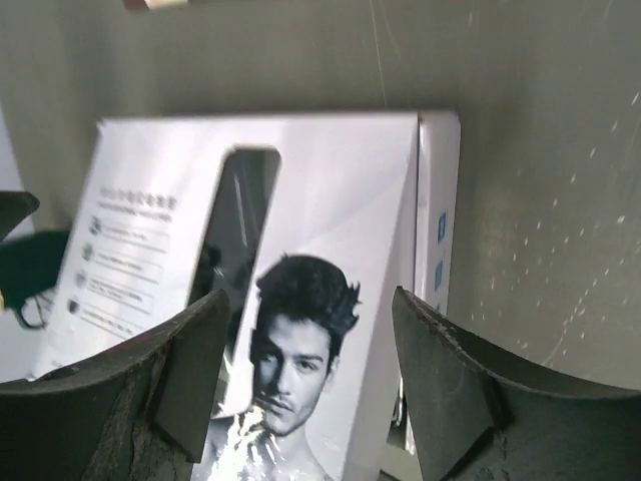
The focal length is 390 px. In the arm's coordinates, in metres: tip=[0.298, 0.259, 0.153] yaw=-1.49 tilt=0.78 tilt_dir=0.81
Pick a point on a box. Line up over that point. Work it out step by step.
Box: at (344, 230)
Spot straight below the gripper: (360, 264)
Error right in the image ≈ -0.013 m
Error up in the image ≈ 0.013 m
Image right, in the arm's axes = (cos(yaw), sin(yaw)) = (cos(-1.49), sin(-1.49)) = (0.081, -0.997)
Image up, in the arm's axes = (-sin(yaw), cos(yaw)) = (0.997, 0.081)
Move = error right × image right + error up × image up = -0.013 × (0.081, -0.997) + 0.013 × (0.997, 0.081) = (0.012, 0.014) m
Target = tip + move = (0.298, 0.259) + (0.012, 0.014) = (0.310, 0.273) m
Distance to move = √(0.012² + 0.014²) = 0.018 m
Already lined up (within 0.02 m)? 0.018 < 0.02, so yes
